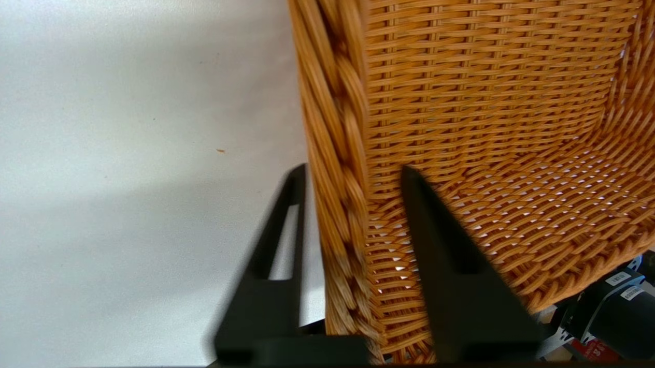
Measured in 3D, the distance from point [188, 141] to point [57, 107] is 0.045 m.
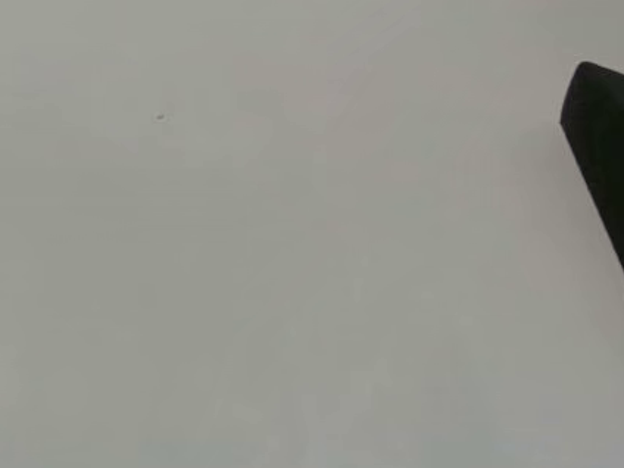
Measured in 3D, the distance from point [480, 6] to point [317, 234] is 0.223 m.
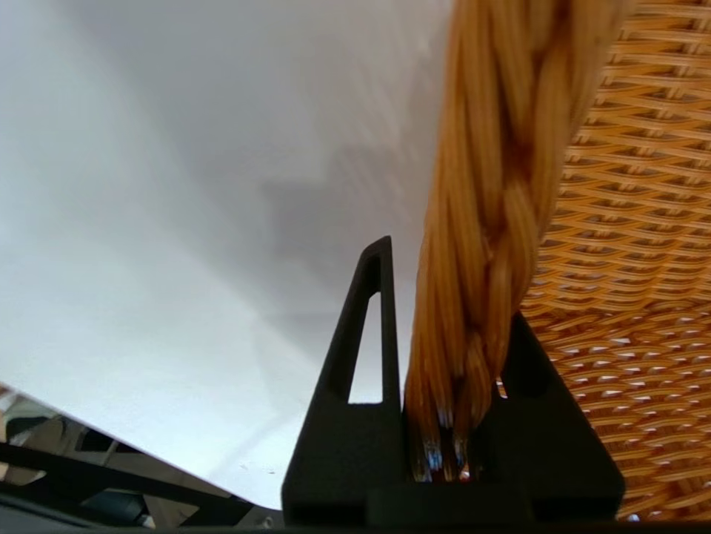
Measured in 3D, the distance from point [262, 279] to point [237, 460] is 0.119 m.
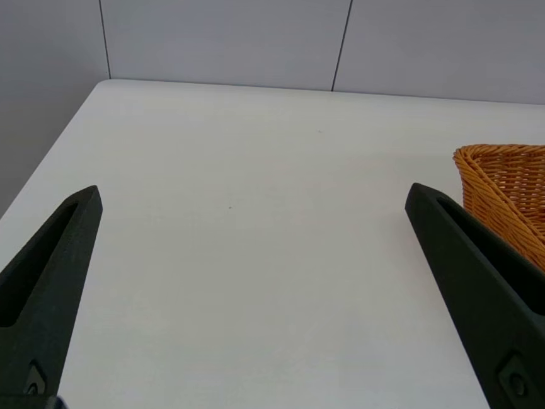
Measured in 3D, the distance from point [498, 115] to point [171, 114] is 0.577 m.
